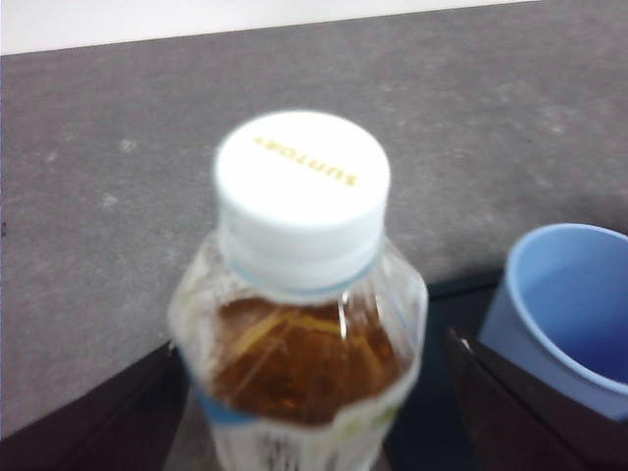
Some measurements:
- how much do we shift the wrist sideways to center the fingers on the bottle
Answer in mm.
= left 6
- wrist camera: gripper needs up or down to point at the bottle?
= up
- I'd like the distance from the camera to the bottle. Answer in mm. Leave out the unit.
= 95
